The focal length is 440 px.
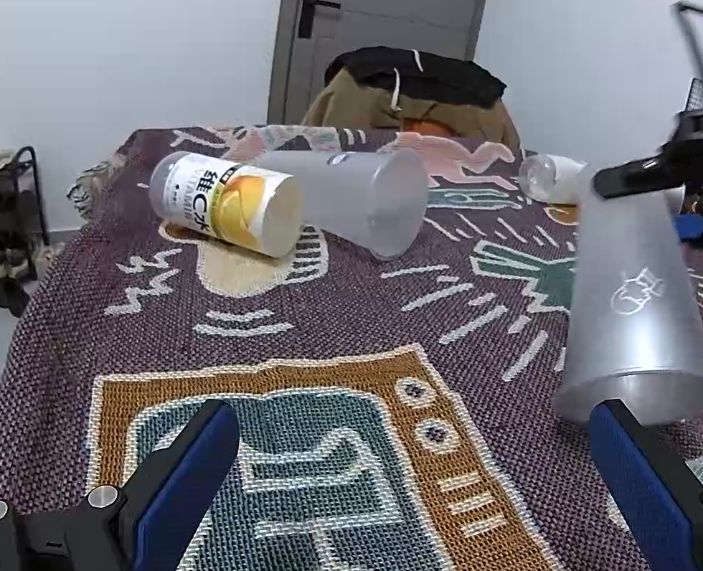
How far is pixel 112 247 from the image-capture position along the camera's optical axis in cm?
27.9

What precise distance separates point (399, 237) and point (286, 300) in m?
0.11

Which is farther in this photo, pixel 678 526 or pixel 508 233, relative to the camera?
pixel 508 233

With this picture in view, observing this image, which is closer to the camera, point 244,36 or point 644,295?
point 644,295

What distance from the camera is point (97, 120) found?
1464 mm

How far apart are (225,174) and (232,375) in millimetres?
160

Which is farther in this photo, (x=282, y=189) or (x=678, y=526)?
(x=282, y=189)

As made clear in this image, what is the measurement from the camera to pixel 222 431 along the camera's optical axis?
0.11 metres

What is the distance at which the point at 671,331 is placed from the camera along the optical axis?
143mm

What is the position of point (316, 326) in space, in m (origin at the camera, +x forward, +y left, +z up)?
(0.266, 0.021, -0.024)

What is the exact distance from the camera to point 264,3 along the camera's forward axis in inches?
56.17

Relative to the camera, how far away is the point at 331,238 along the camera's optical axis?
37.0 centimetres

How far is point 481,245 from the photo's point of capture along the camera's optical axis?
0.39 metres

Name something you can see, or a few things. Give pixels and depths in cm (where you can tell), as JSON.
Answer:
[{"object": "patterned cloth", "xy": [334, 338], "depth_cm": 25.8}, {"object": "small clear container", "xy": [546, 176]}, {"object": "frosted translucent cup", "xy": [633, 308], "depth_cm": 15.7}, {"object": "yellow label", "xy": [227, 204], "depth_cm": 30.5}]

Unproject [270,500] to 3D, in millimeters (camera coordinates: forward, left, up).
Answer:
(160, 35, -85)

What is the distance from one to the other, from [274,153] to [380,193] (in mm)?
138

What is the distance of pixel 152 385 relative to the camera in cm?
20.4

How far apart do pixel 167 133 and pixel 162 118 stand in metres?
1.26
